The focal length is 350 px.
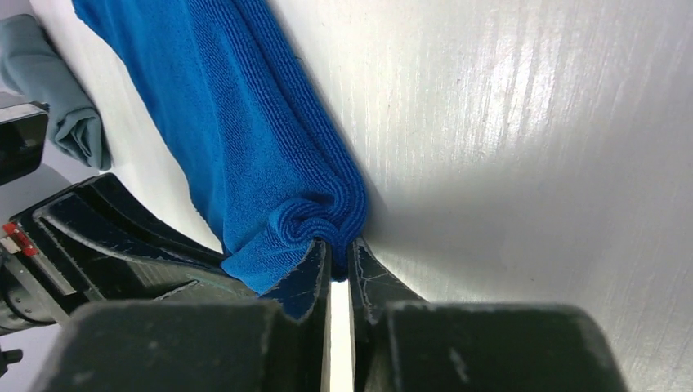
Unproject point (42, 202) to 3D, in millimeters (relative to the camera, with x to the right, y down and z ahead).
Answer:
(-170, 3, 197)

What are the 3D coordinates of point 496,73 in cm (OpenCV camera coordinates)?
(3.8, -3.1, 8.8)

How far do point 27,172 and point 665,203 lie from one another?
285 millimetres

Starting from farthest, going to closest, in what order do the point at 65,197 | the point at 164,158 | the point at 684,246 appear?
the point at 164,158 → the point at 65,197 → the point at 684,246

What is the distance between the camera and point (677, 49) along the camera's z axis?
0.212 ft

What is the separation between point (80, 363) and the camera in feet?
0.102

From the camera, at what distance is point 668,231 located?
0.075m

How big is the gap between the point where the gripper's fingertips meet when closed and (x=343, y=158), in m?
0.034

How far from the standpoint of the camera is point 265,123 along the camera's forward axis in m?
0.149

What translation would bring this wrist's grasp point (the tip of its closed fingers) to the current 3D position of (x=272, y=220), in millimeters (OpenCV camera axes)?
(-30, -7, 4)

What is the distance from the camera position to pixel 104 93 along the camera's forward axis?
380 mm

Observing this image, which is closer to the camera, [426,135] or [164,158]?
[426,135]

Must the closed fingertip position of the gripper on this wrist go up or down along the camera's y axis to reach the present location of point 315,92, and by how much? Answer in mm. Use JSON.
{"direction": "up", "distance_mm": 58}

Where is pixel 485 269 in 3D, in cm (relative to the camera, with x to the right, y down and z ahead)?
(4.5, 2.3, 11.2)

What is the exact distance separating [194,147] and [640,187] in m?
0.225

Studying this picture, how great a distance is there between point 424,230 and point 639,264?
0.195ft

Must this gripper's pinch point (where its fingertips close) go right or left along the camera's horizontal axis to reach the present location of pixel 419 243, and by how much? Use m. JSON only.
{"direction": "right", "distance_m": 0.029}

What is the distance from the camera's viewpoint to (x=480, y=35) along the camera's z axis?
0.088m

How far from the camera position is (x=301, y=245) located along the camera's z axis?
145mm

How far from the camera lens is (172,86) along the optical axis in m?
0.221

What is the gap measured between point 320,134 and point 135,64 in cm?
19.4

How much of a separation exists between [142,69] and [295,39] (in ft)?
0.555

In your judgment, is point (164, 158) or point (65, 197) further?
point (164, 158)

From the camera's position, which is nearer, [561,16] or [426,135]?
[561,16]

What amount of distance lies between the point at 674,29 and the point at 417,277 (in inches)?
3.93

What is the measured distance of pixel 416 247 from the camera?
130mm

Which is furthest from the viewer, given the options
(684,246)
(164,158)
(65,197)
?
(164,158)
